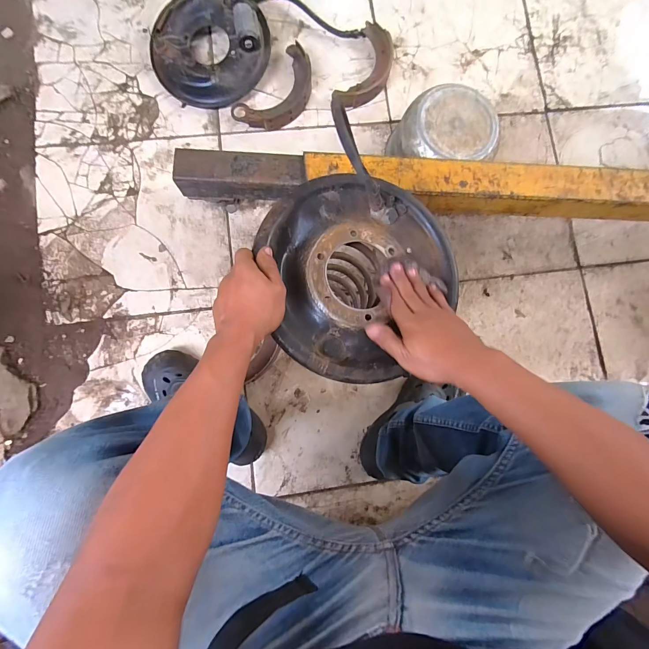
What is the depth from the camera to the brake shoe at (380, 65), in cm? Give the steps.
Opposite edges: (386, 30), (348, 108)
Physical size across the view ≈ 20.7 cm
Size in pixels = sqrt((386 - 348)^2 + (108 - 30)^2) = 87 px
Focal length ≈ 330 px
Distance = focal length * physical size / size in pixels = 330 * 20.7 / 87 = 78.5 cm
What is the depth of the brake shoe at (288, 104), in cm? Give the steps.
Opposite edges: (303, 48), (235, 120)
Physical size across the view ≈ 23.0 cm
Size in pixels = sqrt((303 - 235)^2 + (120 - 48)^2) = 99 px
Distance = focal length * physical size / size in pixels = 330 * 23.0 / 99 = 76.7 cm
